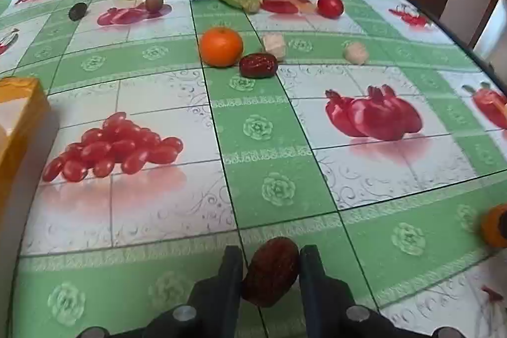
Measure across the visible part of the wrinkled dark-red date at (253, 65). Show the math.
Actual size ≈ 2.9 cm
Edge pixels: (239, 65), (277, 65)
Apparent size = 277 - 239 = 38 px
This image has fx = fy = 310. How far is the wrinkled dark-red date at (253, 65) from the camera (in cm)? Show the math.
Distance = focal length · actual size / apparent size = 310 · 2.9 / 38 = 23.7 cm
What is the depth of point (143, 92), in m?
0.208
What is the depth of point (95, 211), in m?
0.150
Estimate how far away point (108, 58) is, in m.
0.230
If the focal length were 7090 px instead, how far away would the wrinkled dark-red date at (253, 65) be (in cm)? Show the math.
Distance = focal length · actual size / apparent size = 7090 · 2.9 / 38 = 541.1 cm
